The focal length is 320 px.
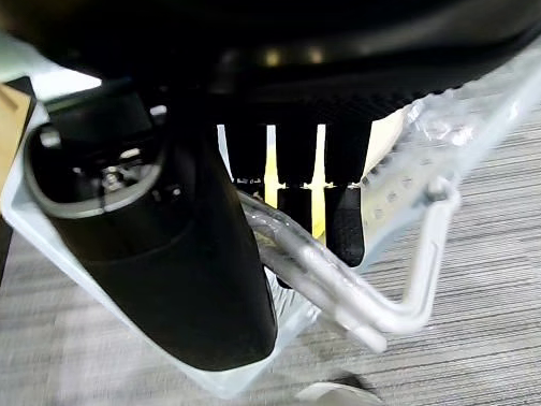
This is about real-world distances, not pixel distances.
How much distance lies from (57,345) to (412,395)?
67.1cm

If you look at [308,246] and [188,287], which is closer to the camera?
[188,287]

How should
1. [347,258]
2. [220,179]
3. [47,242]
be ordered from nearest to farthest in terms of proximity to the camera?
[220,179], [347,258], [47,242]

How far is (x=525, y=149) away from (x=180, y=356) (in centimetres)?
96.3

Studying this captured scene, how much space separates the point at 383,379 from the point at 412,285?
52.1cm

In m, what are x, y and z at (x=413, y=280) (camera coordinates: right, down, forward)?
(0.062, 0.033, 0.136)

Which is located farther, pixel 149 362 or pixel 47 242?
pixel 149 362

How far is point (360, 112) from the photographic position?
0.08 metres

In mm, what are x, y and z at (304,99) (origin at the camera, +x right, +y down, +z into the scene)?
(6, -19, 62)

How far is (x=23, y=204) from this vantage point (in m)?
0.26

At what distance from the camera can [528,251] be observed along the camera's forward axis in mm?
655

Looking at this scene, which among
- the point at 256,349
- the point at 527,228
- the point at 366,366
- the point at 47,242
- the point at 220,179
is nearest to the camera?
the point at 220,179

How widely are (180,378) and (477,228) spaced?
67.6cm

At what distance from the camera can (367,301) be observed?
0.343 feet

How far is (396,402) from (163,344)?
0.60 m

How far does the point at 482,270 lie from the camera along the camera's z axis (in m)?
0.64

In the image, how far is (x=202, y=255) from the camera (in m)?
0.07

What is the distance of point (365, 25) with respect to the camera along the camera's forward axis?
53 millimetres

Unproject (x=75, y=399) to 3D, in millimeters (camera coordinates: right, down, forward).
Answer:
(-354, 356, 565)

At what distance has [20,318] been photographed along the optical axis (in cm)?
64.7

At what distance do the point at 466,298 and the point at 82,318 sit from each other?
0.77 m

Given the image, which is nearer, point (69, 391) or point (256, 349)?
point (256, 349)

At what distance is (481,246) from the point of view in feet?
2.19
